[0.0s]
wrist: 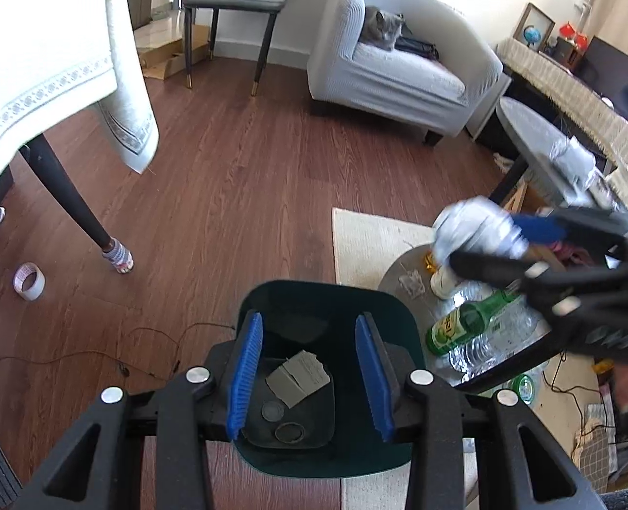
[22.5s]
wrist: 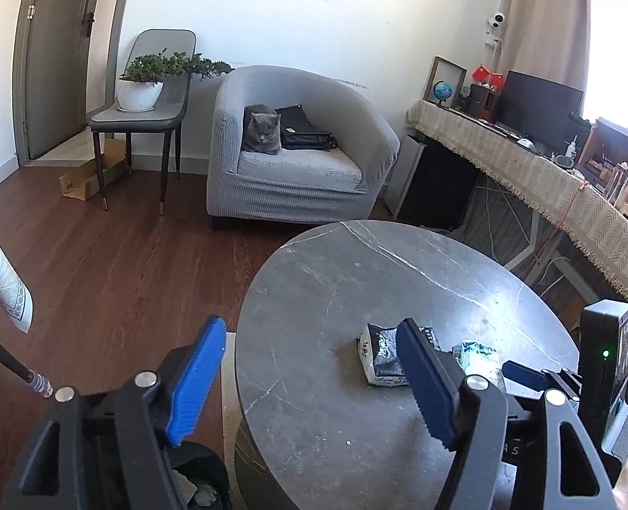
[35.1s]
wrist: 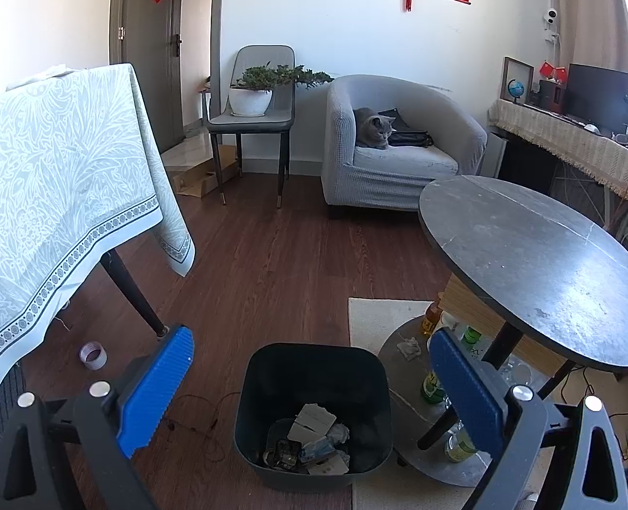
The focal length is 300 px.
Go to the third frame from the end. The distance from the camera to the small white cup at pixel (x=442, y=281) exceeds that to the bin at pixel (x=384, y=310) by 178 millimeters.
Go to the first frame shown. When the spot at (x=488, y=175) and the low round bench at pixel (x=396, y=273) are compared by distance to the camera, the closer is the low round bench at pixel (x=396, y=273).
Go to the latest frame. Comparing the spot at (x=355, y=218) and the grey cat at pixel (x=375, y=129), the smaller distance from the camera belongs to the grey cat at pixel (x=375, y=129).
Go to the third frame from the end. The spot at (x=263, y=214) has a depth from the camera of 773 millimeters.
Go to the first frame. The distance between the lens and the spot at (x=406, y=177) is 1051 millimeters.
